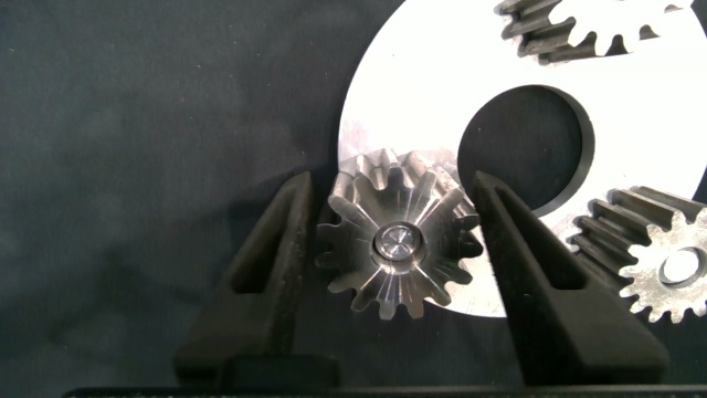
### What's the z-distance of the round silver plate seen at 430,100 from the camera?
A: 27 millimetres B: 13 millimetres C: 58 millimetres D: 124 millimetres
D

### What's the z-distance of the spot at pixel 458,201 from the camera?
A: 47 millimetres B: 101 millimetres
B

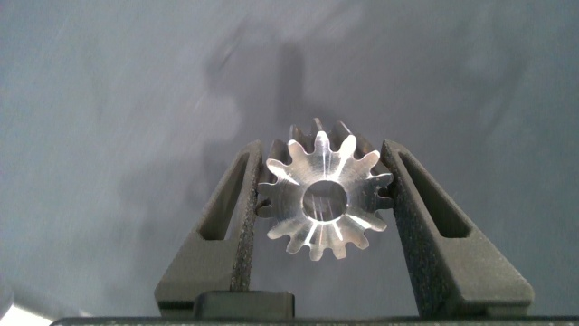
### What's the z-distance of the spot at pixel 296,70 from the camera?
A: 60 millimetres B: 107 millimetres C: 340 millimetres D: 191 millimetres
D

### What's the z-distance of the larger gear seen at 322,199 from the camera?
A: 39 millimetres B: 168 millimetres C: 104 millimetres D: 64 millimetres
C

